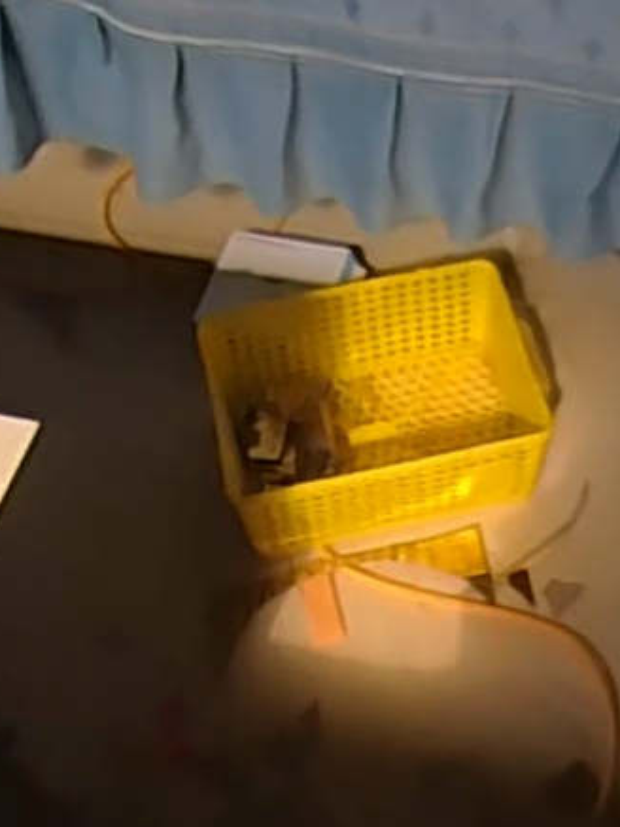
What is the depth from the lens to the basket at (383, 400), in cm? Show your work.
Opposite edges: (218, 454), (555, 379)
True size across the line of sight ≈ 30.0 cm
Size in pixels = √((555 - 218)² + (454 - 379)²) = 345 px
Focal length ≈ 1260 px
Distance from the camera = focal length · true size / size in pixels = 1260 · 30.0 / 345 = 109.6 cm
